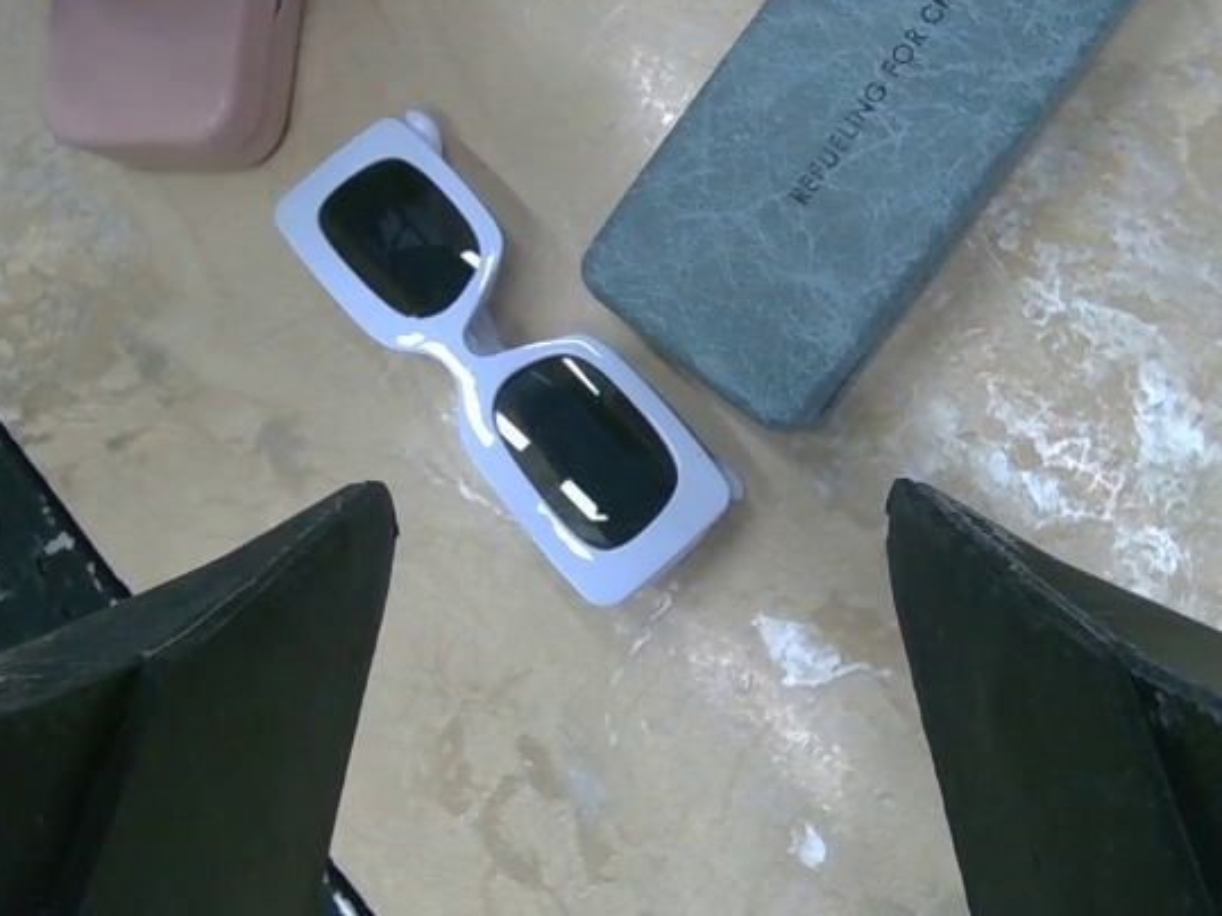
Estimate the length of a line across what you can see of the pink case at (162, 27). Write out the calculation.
Real span: about 7.4 cm
Edge pixels: (50, 15), (298, 42)
Apparent span = sqrt((298 - 50)^2 + (42 - 15)^2) = 249 px
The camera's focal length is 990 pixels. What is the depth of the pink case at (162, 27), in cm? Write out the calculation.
Distance = focal length * real span / apparent span = 990 * 7.4 / 249 = 29.4 cm
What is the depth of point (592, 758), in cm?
26.0
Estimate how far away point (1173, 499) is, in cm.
22.6
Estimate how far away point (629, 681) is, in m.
0.259
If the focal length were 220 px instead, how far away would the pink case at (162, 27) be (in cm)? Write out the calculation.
Distance = focal length * real span / apparent span = 220 * 7.4 / 249 = 6.5 cm
